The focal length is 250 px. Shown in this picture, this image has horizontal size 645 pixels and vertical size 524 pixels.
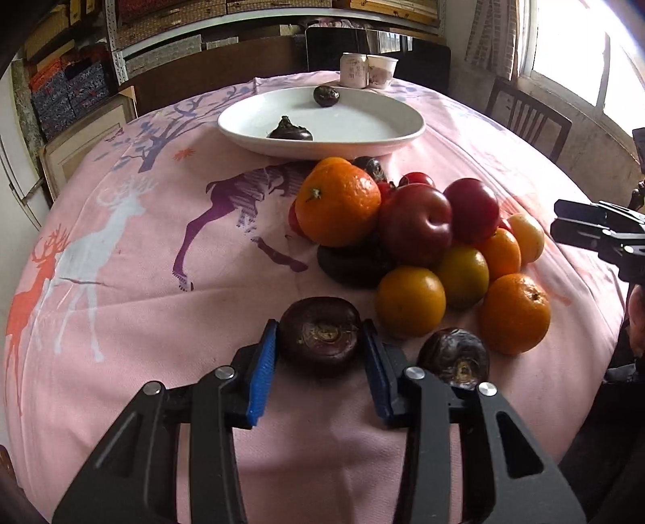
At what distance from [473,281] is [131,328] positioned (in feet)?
0.681

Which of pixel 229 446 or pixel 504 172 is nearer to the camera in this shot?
pixel 229 446

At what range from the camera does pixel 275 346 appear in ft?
0.358

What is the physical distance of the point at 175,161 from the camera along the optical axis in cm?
25.3

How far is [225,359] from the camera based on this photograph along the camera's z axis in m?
0.118

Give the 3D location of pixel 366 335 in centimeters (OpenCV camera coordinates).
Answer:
(2.1, 3.1, 10.5)

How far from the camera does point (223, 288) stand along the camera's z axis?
5.74 inches

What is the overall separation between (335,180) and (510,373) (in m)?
0.142

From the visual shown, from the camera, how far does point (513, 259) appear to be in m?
0.120

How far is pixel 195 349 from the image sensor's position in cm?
12.0

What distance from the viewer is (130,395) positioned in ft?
0.313

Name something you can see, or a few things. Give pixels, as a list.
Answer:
- dark round water chestnut (320,341)

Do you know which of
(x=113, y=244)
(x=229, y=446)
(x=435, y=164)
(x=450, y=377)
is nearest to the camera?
(x=229, y=446)

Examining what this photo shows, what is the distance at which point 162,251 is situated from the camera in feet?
0.541

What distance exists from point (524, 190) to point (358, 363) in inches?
11.59

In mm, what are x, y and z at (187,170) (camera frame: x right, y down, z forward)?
(-148, -107, 236)

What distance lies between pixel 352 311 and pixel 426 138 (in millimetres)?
291

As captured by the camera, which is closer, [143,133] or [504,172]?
[504,172]
